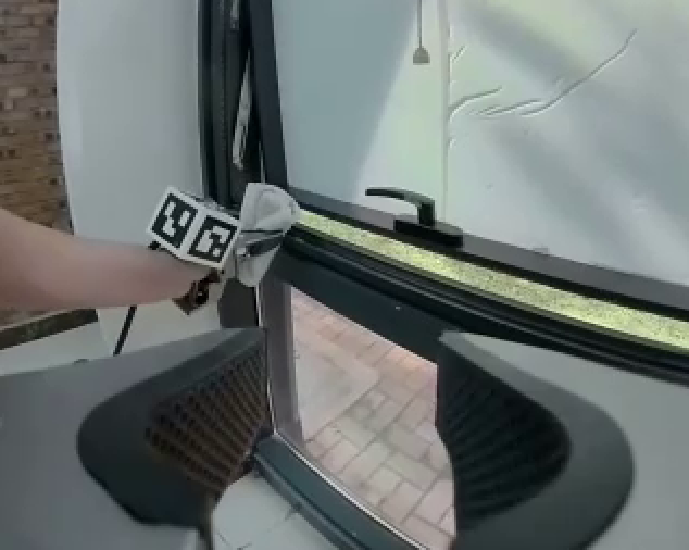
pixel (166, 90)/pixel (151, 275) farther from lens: pixel (166, 90)
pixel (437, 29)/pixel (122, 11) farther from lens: pixel (122, 11)
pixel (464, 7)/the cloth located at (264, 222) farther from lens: cloth located at (264, 222)
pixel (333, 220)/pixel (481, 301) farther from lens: pixel (333, 220)
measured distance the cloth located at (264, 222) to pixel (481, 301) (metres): 0.32
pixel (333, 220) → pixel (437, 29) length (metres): 0.35
